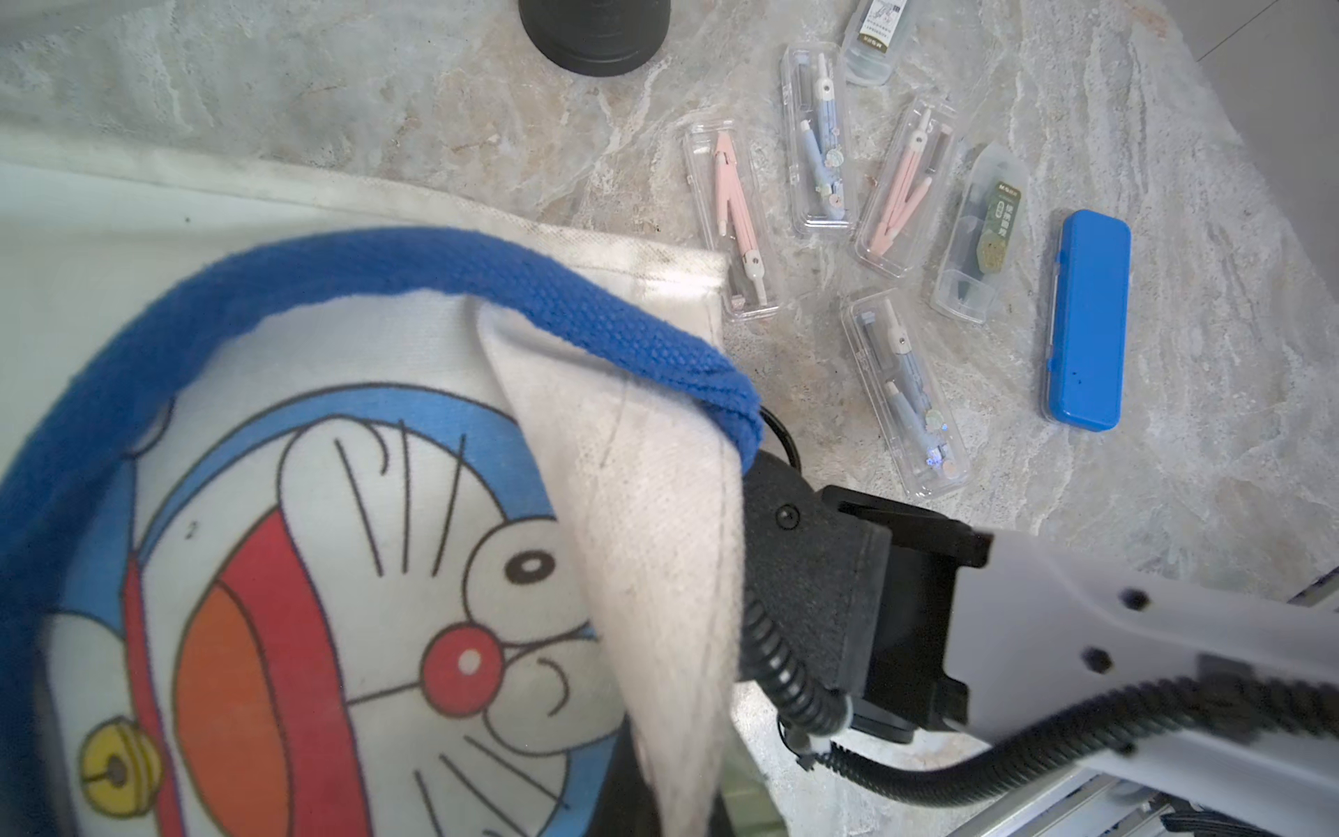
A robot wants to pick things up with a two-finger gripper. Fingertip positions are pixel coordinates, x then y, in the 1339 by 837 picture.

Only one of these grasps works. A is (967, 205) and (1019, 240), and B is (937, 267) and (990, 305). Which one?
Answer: A

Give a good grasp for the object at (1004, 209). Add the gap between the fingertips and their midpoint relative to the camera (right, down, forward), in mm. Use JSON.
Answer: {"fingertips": [[967, 217], [1017, 234]], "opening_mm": 42, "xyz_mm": [259, -148, 359]}

